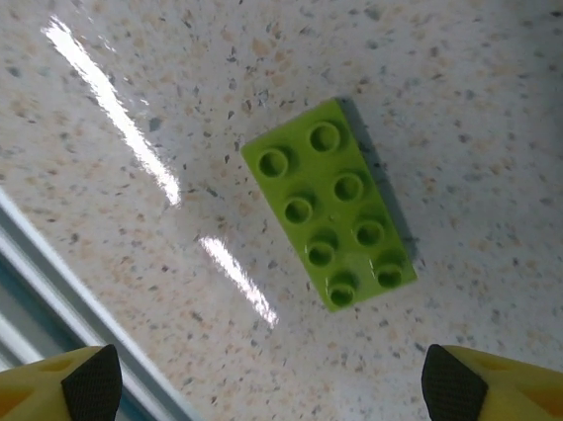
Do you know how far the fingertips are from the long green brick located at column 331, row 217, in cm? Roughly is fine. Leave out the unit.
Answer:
5
